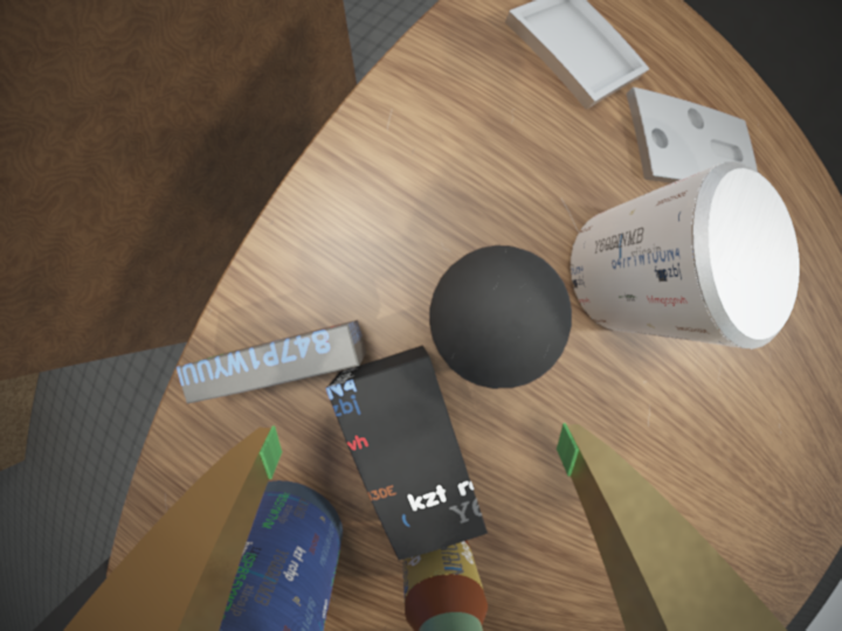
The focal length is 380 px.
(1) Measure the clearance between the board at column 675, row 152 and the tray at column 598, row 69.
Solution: about 5 mm
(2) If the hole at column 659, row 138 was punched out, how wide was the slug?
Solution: about 15 mm
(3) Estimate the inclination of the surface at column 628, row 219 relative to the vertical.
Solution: about 0°
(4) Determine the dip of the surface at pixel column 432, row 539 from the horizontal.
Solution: about 0°
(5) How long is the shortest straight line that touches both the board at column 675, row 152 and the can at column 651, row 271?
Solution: about 31 mm
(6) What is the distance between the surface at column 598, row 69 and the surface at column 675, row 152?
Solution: about 77 mm
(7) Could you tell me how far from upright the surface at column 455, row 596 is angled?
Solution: about 25°
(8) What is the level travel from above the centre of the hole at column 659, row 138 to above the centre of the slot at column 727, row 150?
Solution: about 75 mm
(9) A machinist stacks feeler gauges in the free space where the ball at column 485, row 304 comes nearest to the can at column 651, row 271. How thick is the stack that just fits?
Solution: about 21 mm
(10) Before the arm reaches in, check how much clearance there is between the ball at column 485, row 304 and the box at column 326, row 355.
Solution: about 34 mm
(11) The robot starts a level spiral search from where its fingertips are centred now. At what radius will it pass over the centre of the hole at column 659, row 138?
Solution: about 231 mm
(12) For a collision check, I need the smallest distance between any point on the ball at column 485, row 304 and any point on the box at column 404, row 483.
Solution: about 5 mm
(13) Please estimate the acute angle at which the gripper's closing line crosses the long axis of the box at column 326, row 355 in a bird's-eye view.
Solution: about 13°
